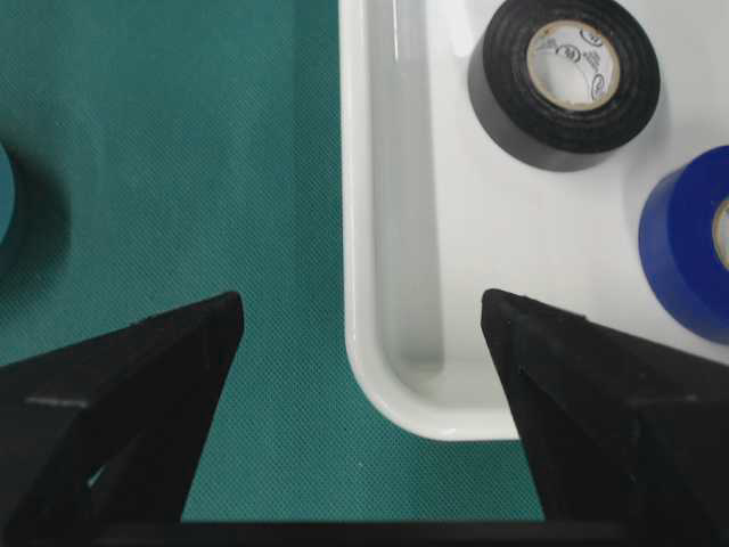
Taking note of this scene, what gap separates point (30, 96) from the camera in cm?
25.8

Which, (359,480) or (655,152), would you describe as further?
(655,152)

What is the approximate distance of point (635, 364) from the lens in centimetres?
10.0

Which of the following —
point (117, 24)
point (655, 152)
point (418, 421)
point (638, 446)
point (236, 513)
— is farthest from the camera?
point (655, 152)

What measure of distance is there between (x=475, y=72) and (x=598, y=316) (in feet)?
0.33

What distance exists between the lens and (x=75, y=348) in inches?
4.40

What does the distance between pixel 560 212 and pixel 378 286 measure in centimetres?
9.7

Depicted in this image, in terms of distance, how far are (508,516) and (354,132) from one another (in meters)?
0.14

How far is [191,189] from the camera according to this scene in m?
0.26

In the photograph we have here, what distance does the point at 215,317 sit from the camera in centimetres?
13.8

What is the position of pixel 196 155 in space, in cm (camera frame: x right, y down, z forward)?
(-5.8, -4.6, 26.4)

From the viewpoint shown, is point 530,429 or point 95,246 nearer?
point 530,429

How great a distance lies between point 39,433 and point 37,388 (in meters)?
0.01

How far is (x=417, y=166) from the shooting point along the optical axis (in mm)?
275

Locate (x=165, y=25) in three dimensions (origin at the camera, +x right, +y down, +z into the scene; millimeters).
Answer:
(-71, -95, 274)

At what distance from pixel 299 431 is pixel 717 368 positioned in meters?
0.17

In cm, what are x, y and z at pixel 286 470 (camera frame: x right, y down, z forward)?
(-2.4, 6.1, 24.4)

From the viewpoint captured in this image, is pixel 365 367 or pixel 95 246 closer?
pixel 365 367

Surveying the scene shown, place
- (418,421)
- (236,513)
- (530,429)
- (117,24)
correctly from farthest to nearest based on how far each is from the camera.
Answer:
(117,24) > (236,513) > (418,421) > (530,429)

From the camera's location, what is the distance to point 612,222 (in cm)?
28.2

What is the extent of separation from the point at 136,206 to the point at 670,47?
223 millimetres

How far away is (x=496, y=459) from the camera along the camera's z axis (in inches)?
10.12

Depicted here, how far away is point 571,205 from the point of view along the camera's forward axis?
11.06 inches
